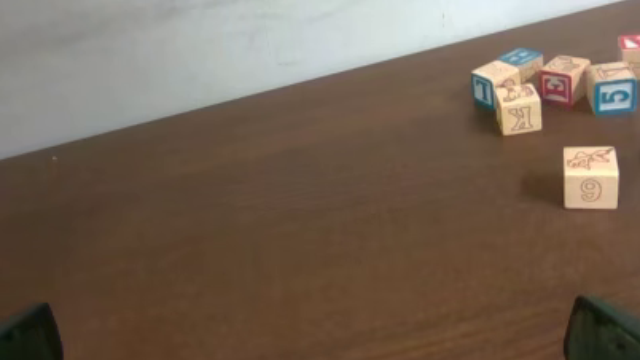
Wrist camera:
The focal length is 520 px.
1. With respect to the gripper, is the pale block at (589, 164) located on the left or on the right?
right
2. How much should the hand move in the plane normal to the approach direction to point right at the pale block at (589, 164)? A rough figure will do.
right 7 inches, then down 3 inches
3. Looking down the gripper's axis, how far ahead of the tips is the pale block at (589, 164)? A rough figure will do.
around 8 inches
